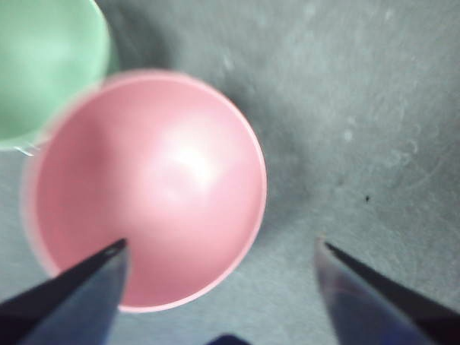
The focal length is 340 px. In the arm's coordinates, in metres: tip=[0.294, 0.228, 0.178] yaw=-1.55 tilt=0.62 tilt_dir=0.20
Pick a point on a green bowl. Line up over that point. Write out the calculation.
Green bowl: pixel (30, 64)
Spot straight below the gripper: (243, 257)
Gap right in the image ~ -0.198 m
Gap up in the image ~ 0.173 m
Image right, in the arm's axes = (cos(yaw), sin(yaw)) = (cos(-1.55), sin(-1.55)) = (0.021, -1.000)
Image up, in the arm's axes = (-sin(yaw), cos(yaw)) = (1.000, 0.021)
Move = gap right * image right + gap up * image up = -0.198 * (0.021, -1.000) + 0.173 * (1.000, 0.021) = (0.169, 0.202) m
Target = tip + move = (0.294, 0.228) + (0.169, 0.202) = (0.463, 0.430) m
Length of the move = sqrt(0.169**2 + 0.202**2) = 0.263 m
Lined up already (within 0.02 m)? 0.263 >= 0.02, so no
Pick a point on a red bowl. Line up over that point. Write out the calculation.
Red bowl: pixel (147, 187)
Spot straight below the gripper: (243, 257)
Gap right in the image ~ -0.078 m
Gap up in the image ~ 0.056 m
Image right, in the arm's axes = (cos(yaw), sin(yaw)) = (cos(-1.55), sin(-1.55)) = (0.021, -1.000)
Image up, in the arm's axes = (-sin(yaw), cos(yaw)) = (1.000, 0.021)
Move = gap right * image right + gap up * image up = -0.078 * (0.021, -1.000) + 0.056 * (1.000, 0.021) = (0.054, 0.079) m
Target = tip + move = (0.294, 0.228) + (0.054, 0.079) = (0.348, 0.307) m
Length of the move = sqrt(0.054**2 + 0.079**2) = 0.096 m
Lined up already (within 0.02 m)? 0.096 >= 0.02, so no
